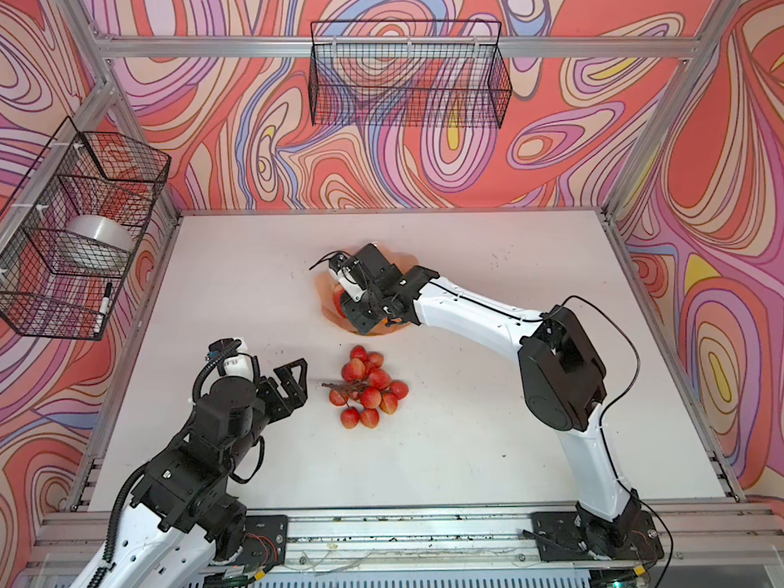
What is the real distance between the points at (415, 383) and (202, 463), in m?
0.47
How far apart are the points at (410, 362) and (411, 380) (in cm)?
3.8
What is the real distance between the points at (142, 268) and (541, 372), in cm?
97.3
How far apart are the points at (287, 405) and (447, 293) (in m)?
0.28
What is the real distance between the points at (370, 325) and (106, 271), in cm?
45.5
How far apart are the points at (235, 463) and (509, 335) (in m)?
0.38
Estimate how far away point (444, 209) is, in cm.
127.7
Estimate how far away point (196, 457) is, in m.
0.56
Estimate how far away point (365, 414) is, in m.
0.85
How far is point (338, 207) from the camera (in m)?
1.27
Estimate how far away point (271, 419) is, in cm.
68.6
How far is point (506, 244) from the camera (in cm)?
116.8
